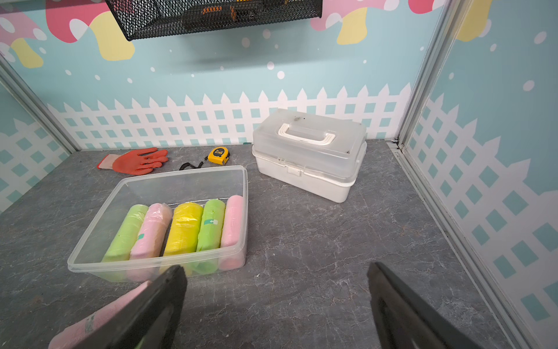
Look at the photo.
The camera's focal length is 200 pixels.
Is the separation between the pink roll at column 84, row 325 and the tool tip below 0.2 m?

no

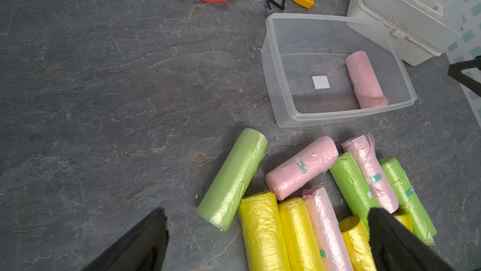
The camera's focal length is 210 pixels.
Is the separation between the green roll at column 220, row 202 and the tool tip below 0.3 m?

yes

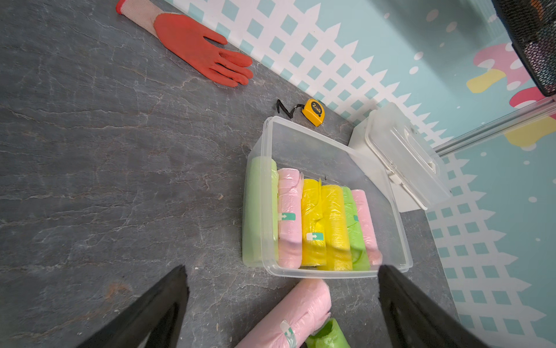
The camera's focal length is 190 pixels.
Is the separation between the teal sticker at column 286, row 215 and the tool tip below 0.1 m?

no

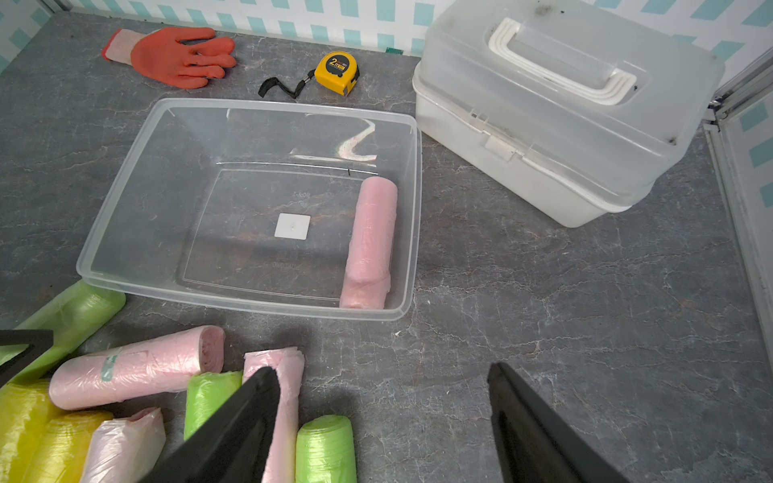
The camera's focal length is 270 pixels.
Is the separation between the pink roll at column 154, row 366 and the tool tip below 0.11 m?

no

